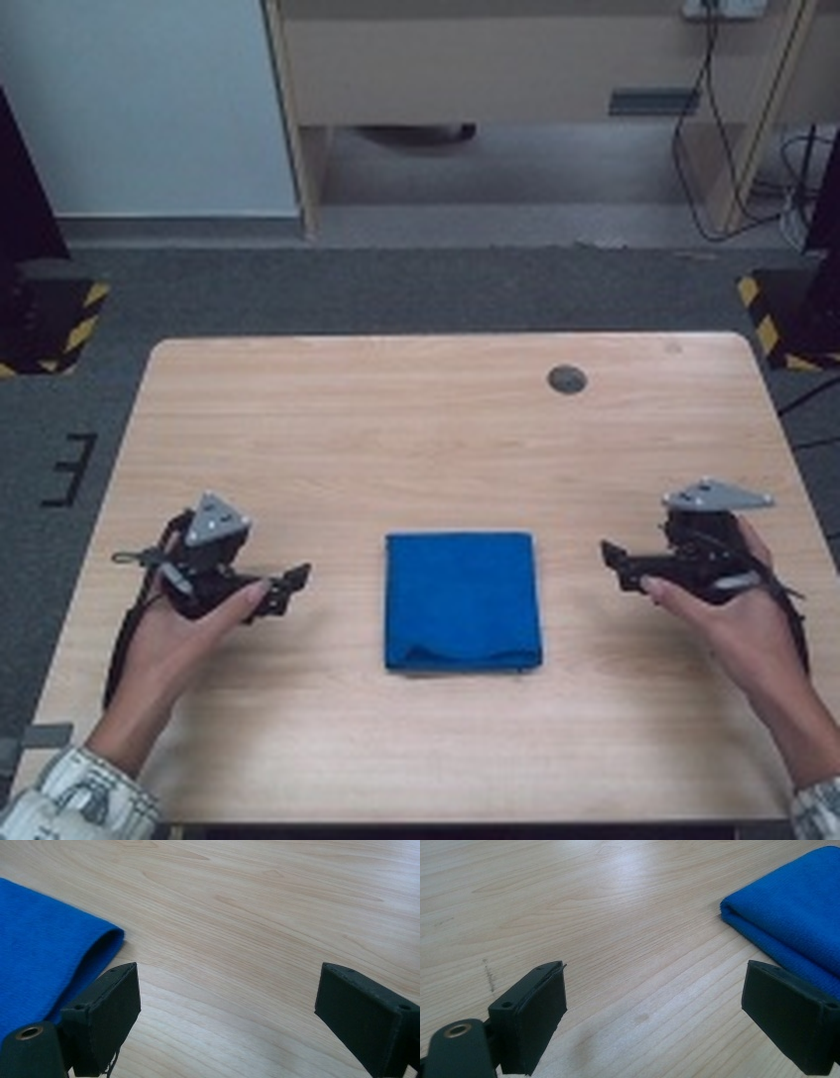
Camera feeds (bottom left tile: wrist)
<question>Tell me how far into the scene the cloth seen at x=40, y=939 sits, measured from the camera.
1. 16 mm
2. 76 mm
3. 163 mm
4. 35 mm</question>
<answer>3</answer>
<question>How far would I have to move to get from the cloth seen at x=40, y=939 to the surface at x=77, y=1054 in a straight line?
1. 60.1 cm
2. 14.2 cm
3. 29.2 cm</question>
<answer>2</answer>
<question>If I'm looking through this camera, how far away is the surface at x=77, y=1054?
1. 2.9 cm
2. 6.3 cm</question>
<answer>2</answer>
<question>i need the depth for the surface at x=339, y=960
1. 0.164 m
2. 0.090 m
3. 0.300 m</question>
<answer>1</answer>
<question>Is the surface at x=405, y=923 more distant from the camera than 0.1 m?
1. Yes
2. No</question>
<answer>1</answer>
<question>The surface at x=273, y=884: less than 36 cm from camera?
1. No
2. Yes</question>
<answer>2</answer>
